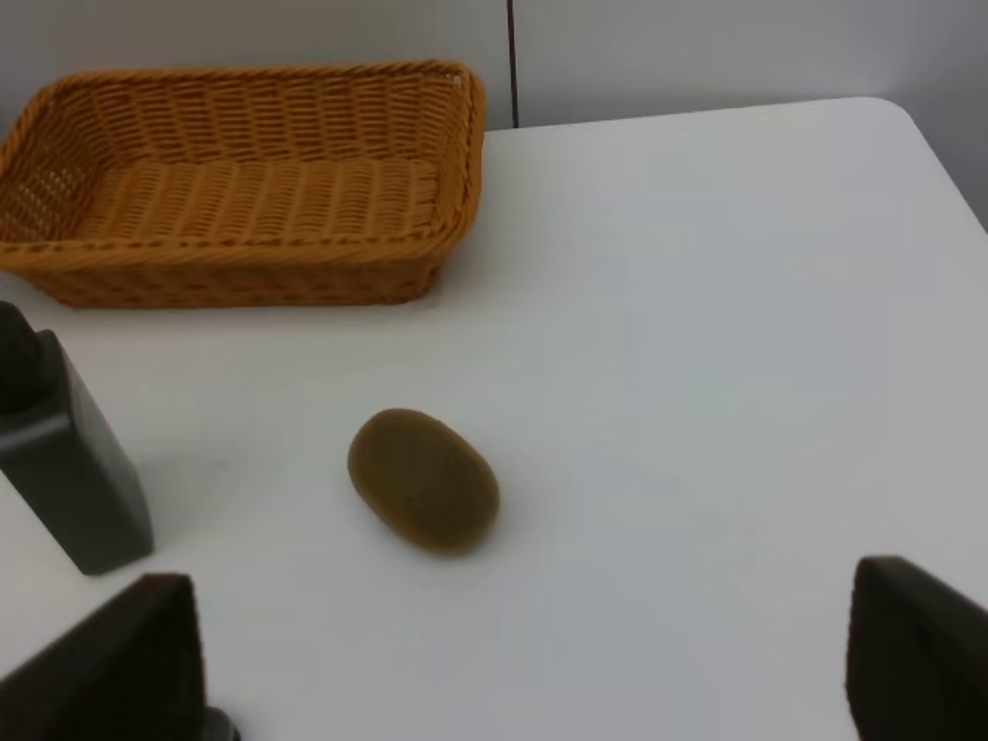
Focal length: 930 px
Horizontal alignment with the brown fruit requires moving which way, left or right? Use a full sentence.
Answer:
From the hand's current position, the brown fruit is to the left.
What is the forward (approach-axis) distance from the jaw tips to the brown fruit? Roughly is fine. Use a full sentence.
Answer:
Projected onto the approach axis, the distance from the fingertips to the brown fruit comes to 28 cm.
